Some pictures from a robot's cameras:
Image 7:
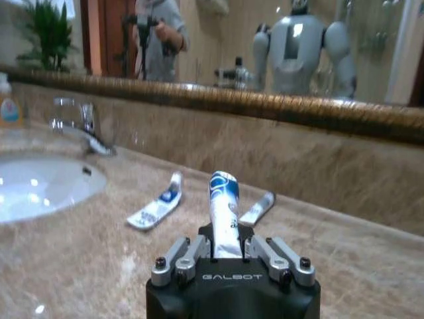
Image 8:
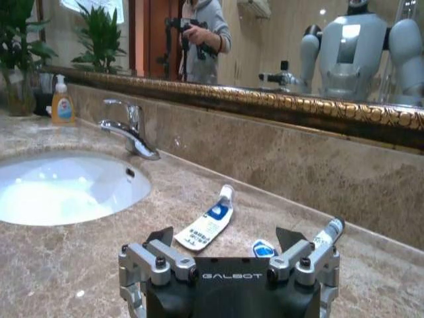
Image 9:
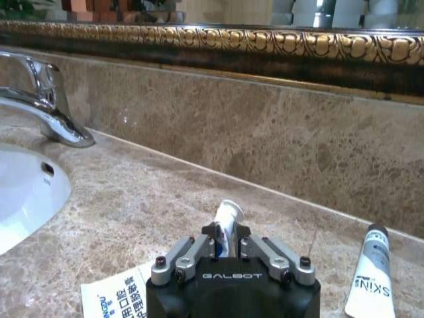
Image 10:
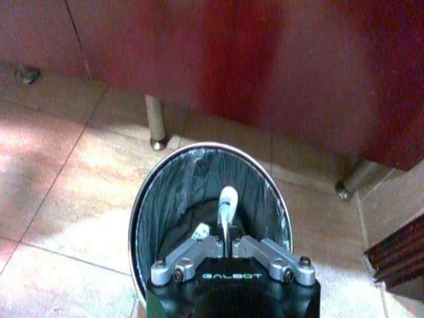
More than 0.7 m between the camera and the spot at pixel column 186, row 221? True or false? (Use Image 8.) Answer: False
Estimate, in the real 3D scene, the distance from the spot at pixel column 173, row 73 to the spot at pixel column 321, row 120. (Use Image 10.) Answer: 0.331 m
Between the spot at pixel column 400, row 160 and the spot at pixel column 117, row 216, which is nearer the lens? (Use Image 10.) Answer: The spot at pixel column 400, row 160
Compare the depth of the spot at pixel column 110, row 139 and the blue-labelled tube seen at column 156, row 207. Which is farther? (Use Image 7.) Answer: The spot at pixel column 110, row 139
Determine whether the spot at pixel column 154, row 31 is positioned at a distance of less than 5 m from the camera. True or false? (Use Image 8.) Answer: True
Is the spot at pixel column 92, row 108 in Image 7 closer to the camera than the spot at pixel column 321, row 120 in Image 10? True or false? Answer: False
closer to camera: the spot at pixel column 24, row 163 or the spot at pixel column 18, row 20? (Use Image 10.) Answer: The spot at pixel column 18, row 20
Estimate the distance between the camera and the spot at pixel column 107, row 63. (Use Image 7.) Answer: 2.177 m
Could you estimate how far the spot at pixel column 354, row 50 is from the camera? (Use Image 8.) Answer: 1.007 m
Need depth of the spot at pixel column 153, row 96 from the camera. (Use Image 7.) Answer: 0.597 m
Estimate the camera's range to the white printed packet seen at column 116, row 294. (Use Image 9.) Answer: 0.187 m
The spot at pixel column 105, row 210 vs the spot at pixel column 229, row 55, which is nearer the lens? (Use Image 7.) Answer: The spot at pixel column 105, row 210
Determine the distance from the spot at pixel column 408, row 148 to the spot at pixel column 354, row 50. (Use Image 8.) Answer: 0.817 m
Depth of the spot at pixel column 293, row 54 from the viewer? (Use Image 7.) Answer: 1.145 m
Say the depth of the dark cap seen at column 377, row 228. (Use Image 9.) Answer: 0.248 m
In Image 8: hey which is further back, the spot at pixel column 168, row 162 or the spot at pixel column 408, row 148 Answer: The spot at pixel column 168, row 162
